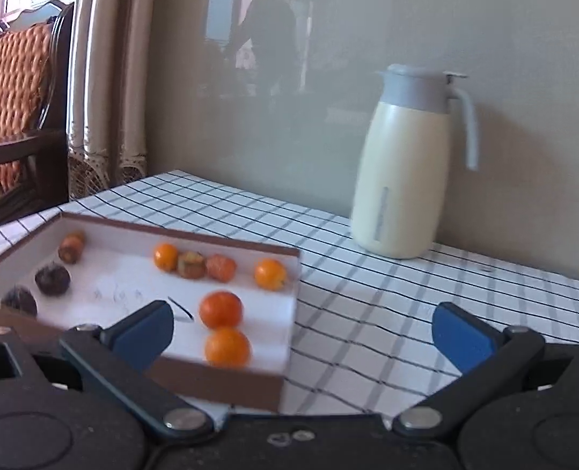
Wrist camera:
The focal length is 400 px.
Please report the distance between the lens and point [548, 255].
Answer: 23 inches
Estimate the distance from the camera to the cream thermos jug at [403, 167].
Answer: 21 inches
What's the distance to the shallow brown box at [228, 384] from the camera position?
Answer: 12 inches
